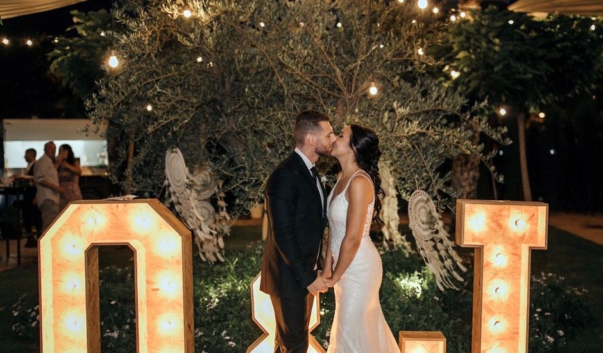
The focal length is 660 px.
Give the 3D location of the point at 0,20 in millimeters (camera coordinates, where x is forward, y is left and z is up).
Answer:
(5891, 2702, 1401)

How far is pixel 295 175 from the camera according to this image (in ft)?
13.5

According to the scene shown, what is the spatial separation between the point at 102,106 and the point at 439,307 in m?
3.84

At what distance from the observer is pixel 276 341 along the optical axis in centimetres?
448

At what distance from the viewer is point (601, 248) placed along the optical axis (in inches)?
492

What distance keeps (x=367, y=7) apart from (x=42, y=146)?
14.2 metres

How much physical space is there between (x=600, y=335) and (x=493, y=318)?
2904 millimetres

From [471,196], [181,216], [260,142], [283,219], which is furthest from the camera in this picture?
[471,196]

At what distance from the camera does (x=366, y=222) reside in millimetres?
4449

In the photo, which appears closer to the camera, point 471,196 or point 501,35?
point 501,35

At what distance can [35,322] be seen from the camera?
692 cm

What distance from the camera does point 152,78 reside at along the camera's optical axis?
21.4ft

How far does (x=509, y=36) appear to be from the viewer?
372 inches

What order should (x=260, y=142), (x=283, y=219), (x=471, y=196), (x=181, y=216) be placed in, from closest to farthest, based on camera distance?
(x=283, y=219), (x=260, y=142), (x=181, y=216), (x=471, y=196)

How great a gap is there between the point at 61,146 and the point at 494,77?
7.39m

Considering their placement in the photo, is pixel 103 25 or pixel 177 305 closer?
pixel 177 305

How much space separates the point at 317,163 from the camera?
22.7ft

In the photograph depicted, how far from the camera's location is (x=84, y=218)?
4551 millimetres

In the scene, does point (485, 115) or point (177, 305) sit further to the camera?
point (485, 115)

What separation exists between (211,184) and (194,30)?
1.89 m

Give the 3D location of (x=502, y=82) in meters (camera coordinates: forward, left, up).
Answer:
(9.34, -2.86, 1.34)

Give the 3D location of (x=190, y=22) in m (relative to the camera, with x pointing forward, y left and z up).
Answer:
(6.58, 1.11, 1.54)

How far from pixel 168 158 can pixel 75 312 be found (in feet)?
9.52
